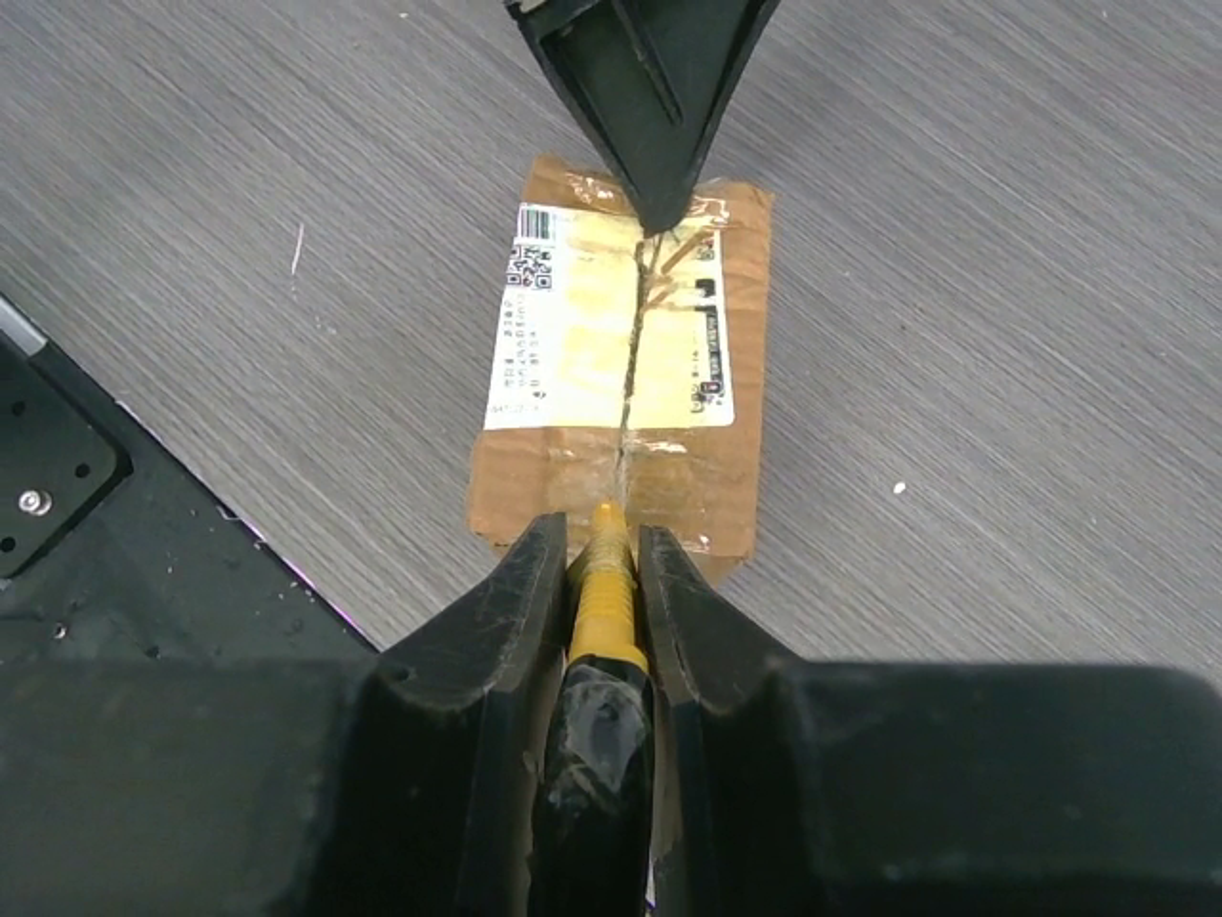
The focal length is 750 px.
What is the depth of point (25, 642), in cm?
29.4
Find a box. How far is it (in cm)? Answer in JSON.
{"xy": [631, 354], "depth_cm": 22.3}
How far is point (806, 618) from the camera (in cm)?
30.1
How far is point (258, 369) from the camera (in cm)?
31.9
